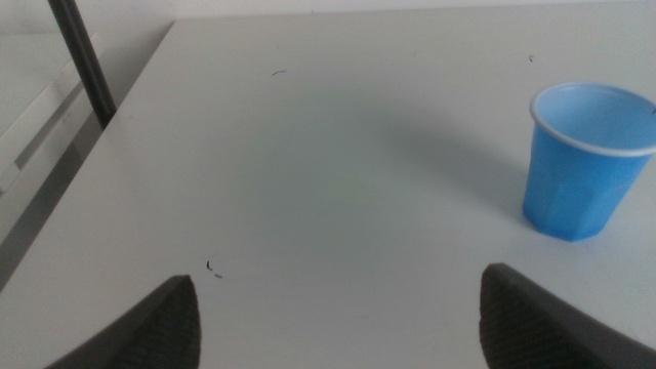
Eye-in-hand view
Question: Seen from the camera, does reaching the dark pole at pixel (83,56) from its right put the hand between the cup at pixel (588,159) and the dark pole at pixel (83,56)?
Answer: Yes

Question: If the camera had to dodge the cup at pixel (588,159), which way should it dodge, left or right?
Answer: Left

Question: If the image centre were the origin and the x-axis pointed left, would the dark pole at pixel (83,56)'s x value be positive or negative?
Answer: Positive

